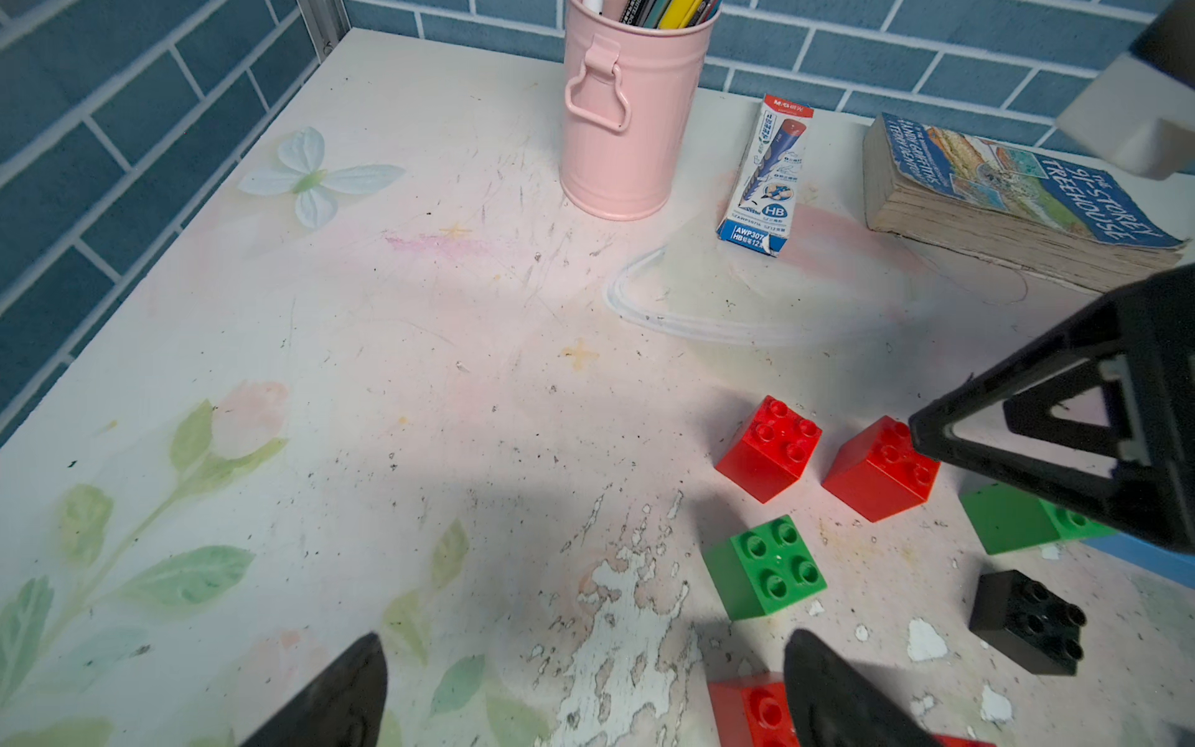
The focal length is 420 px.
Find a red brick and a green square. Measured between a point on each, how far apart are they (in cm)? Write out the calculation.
Red brick: at (750, 711), depth ≈ 15.9 cm
Green square: at (767, 566), depth ≈ 18.3 cm
Difference across the image ≈ 4.6 cm
Depth difference = 18.3 - 15.9 = 2.4 cm
Total distance = √(difference across the image² + depth difference²) = √(4.6² + 2.4²) = 5.2 cm
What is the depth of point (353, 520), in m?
0.220
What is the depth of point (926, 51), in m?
0.411
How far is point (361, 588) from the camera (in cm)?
20.6
